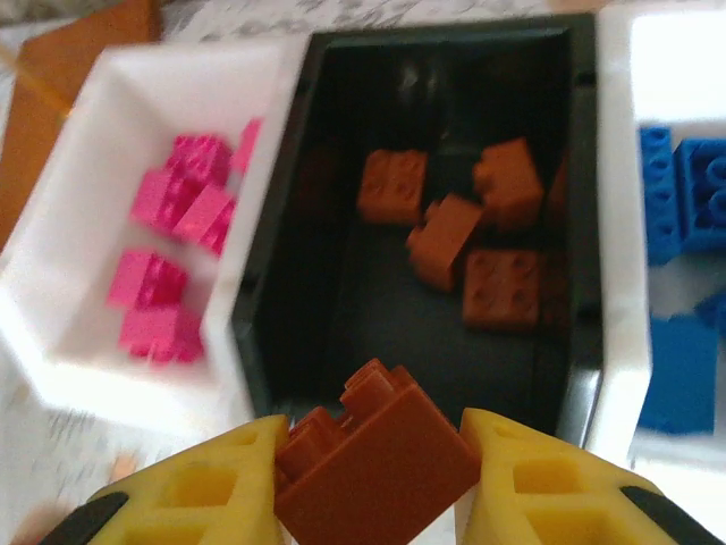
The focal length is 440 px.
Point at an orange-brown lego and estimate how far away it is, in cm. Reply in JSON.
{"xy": [391, 186], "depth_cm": 22.6}
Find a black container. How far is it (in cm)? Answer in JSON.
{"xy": [331, 300], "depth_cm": 22.0}
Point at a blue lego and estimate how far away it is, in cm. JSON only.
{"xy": [678, 405], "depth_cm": 15.1}
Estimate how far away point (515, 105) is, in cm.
20.3
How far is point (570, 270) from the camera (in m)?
0.138
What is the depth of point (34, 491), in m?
0.236
